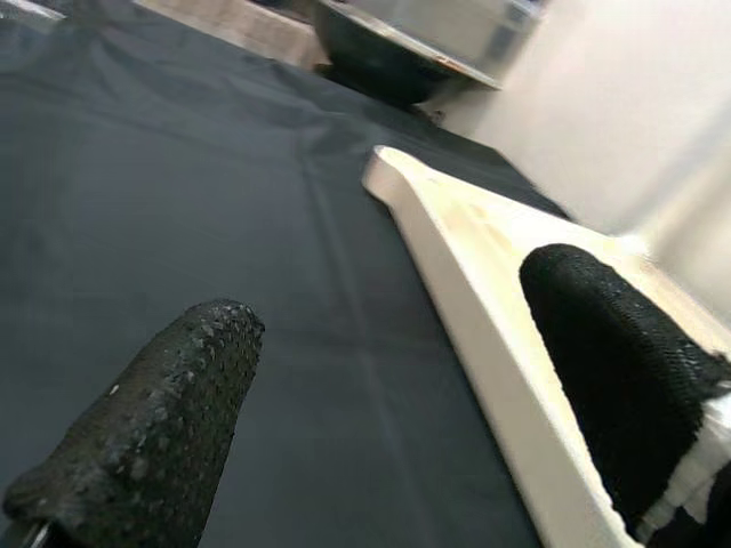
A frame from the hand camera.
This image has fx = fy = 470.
### If you measured straight from the spot at pixel x=186, y=405 to the spot at pixel x=182, y=26 with a ruler, what would you get?
64.1 centimetres

### How far from the spot at pixel x=416, y=87 is the spot at pixel x=627, y=207?
46.4 centimetres

### Does the spot at pixel x=182, y=26 lie beyond 100 centimetres of the camera?
no

### Need to know if the spot at pixel x=627, y=207 is further from the camera than the spot at pixel x=192, y=184.
yes

